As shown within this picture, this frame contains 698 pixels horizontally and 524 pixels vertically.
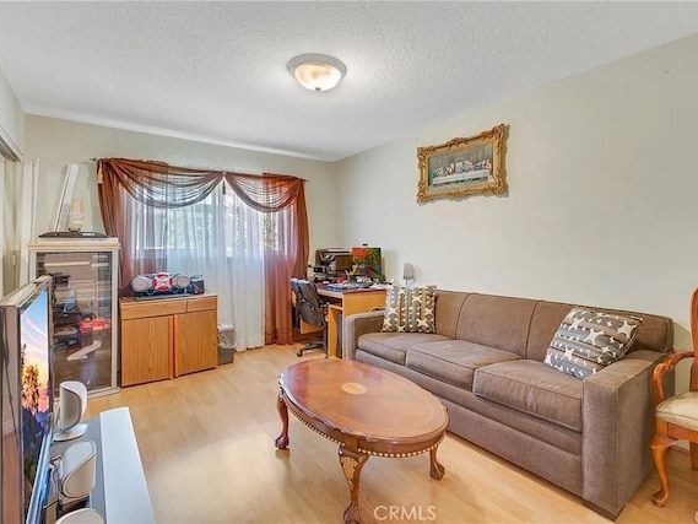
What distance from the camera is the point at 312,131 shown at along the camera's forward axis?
12.5 ft

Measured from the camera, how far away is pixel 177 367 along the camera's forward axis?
3542mm

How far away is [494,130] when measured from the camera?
3.01 m

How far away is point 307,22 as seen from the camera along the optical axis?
1.95 meters

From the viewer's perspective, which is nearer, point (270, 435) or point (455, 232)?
point (270, 435)

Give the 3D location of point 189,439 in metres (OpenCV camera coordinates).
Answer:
(-1.01, 1.13, 2.40)

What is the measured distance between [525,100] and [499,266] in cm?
133

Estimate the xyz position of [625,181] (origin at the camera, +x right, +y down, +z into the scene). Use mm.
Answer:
(1779, -521, 2315)

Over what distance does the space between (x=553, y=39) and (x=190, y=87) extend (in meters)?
2.43

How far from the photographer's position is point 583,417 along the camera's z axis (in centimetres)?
169

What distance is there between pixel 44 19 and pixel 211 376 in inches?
111

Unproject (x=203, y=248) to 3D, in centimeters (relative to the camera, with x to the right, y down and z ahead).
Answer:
(-159, -15, 412)

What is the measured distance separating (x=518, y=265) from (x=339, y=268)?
2.18 meters

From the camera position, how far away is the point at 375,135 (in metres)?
3.95

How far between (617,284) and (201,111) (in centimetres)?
345

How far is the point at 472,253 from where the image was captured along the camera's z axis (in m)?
3.30

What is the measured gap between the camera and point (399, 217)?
409 centimetres

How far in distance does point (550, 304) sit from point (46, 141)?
4392 mm

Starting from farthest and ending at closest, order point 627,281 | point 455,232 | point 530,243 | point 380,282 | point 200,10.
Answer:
point 380,282
point 455,232
point 530,243
point 627,281
point 200,10

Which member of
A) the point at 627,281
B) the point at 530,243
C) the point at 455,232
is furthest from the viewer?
the point at 455,232

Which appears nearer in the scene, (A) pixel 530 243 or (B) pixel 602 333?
(B) pixel 602 333

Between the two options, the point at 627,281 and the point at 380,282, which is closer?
the point at 627,281

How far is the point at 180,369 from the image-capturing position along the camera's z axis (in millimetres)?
3563
